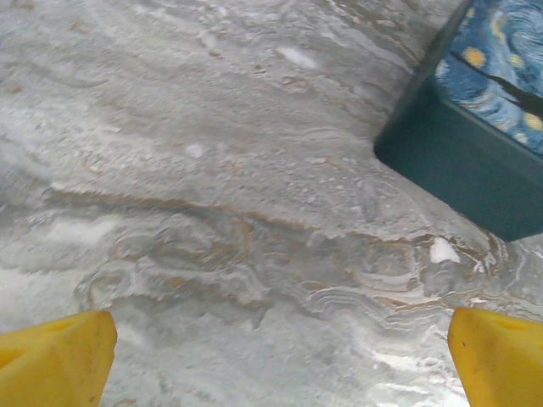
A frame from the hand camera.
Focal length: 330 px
the spot at pixel (299, 101) vs the spot at pixel (95, 392) nearer camera = the spot at pixel (95, 392)
front-most of the spot at pixel (137, 361), the spot at pixel (283, 173) = the spot at pixel (137, 361)
the spot at pixel (416, 366) depth value = 19.6 centimeters
the spot at pixel (425, 49) range from camera = 29.0 centimeters
